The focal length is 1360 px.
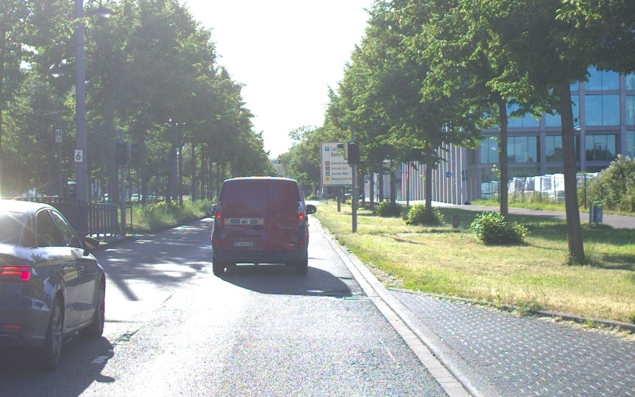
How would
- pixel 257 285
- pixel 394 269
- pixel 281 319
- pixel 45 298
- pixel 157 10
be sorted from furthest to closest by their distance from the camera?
1. pixel 157 10
2. pixel 394 269
3. pixel 257 285
4. pixel 281 319
5. pixel 45 298

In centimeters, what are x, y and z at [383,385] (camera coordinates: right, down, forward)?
(54, 151, 1102)

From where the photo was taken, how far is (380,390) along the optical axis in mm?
10765

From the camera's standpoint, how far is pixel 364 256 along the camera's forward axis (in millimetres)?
31934

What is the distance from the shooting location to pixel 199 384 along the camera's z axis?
35.5ft

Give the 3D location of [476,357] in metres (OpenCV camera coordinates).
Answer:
(1.44, 1.43, 12.31)

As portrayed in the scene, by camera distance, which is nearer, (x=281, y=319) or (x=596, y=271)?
(x=281, y=319)

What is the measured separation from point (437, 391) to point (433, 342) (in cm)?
324

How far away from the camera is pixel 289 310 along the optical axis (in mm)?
18178

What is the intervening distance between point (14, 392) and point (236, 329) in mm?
5295

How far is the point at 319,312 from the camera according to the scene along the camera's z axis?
17983mm

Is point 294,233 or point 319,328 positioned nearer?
point 319,328

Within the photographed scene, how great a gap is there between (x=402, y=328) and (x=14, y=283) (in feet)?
22.0

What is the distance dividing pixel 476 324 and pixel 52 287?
635 centimetres

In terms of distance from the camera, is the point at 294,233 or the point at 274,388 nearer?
the point at 274,388

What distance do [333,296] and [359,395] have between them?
10.4 metres

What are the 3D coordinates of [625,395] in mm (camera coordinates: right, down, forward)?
(2220, 1409, 9781)

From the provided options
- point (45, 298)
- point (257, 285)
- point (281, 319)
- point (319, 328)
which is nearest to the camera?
point (45, 298)

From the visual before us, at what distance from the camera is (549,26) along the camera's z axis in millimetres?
30421

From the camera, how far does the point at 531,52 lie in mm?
28394

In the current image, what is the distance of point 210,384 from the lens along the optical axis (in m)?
11.0

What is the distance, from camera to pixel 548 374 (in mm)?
11086

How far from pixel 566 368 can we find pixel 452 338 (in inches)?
109
